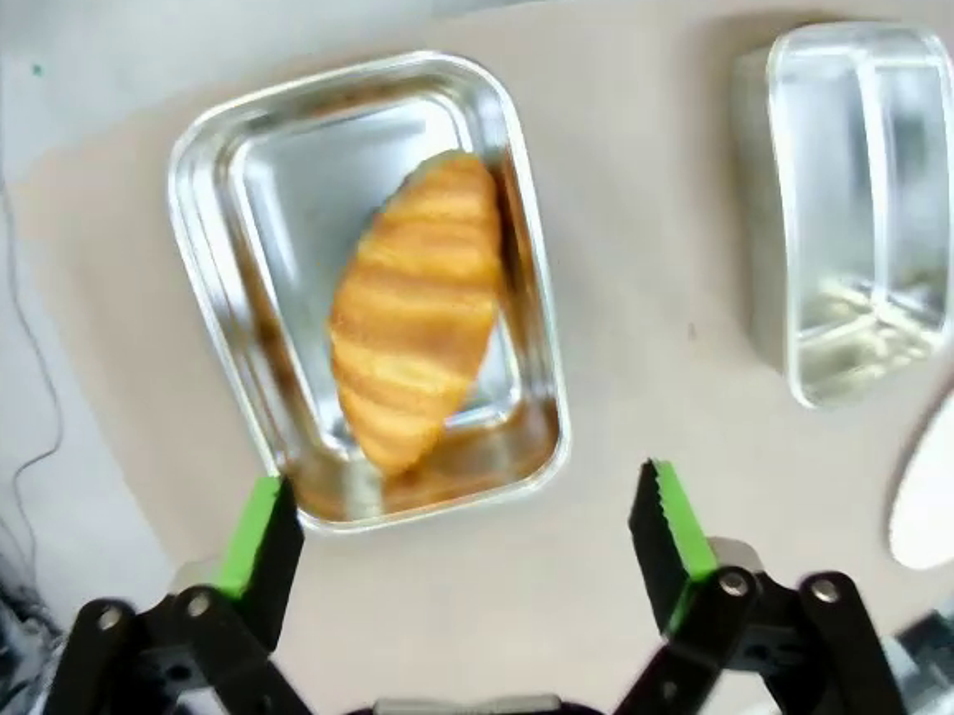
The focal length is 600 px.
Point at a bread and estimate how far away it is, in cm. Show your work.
Position in the image: (416, 298)
Opposite edges: (342, 281), (488, 338)
Size in pixels = √((488 − 342)² + (338 − 281)²) = 157 px
True size ≈ 6.1 cm
Distance from the camera = focal length × true size / size in pixels = 600 × 6.1 / 157 = 23.3 cm
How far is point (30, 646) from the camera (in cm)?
132.4
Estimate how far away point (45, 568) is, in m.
1.375
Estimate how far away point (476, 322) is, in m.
0.227
